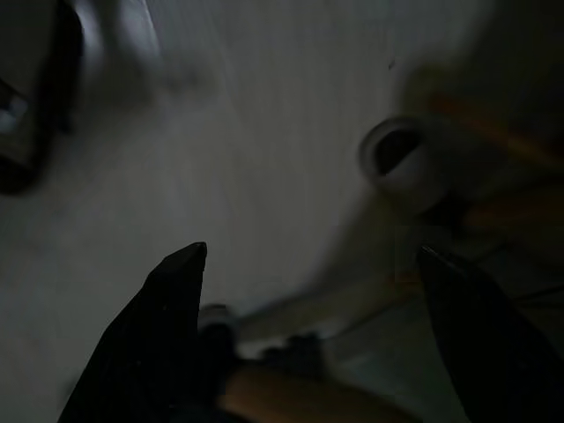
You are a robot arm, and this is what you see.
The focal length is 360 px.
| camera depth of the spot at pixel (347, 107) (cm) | 47.0 |
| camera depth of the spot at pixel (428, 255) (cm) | 10.1 |
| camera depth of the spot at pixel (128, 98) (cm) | 37.9 |
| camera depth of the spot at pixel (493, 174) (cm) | 79.6 |
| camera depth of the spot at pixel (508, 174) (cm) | 83.0 |
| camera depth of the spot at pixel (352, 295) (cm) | 75.1 |
